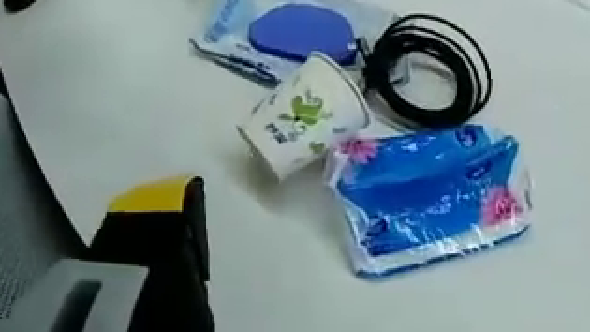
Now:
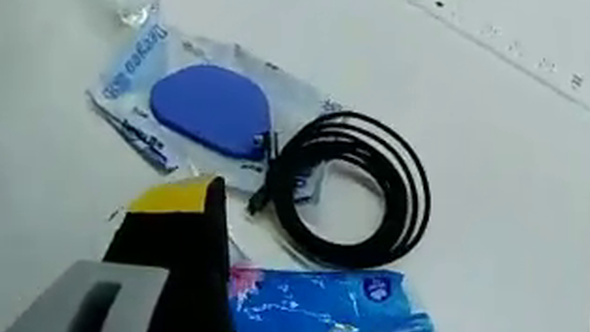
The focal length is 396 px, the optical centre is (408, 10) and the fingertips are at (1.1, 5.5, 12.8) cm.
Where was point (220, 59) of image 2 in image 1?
out of view
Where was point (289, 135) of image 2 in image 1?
[375, 38]
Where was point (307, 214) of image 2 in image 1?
[403, 91]
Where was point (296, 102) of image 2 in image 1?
[370, 20]
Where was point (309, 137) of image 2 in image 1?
[393, 33]
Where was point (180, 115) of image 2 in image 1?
[278, 42]
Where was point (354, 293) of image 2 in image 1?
[451, 144]
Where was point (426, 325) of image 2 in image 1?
[511, 144]
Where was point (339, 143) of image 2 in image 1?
[414, 37]
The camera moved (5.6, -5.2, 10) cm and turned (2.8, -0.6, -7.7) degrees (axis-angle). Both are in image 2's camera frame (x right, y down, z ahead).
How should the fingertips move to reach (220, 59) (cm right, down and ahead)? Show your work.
Match in image 1: out of view, so can't triangulate
Estimated depth ~ 32.4 cm
Right of the camera ~ -16.9 cm
Down from the camera ~ 4.3 cm
From the fingertips = (right, down, depth) - fingertips = (-16.9, 4.3, 32.4) - (1.1, 5.5, 12.8) = (-18.0, -1.2, 19.6) cm
Is that point where the fingertips would close? no
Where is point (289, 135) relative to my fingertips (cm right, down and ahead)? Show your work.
Match in image 1: (375, 38)
Lens distortion: too large to triangulate
Estimated depth ~ 28.5 cm
Right of the camera ~ -9.2 cm
Down from the camera ~ 9.7 cm
From the fingertips = (right, down, depth) - fingertips = (-9.2, 9.7, 28.5) - (1.1, 5.5, 12.8) = (-10.3, 4.2, 15.7) cm
Is that point where the fingertips would close? no
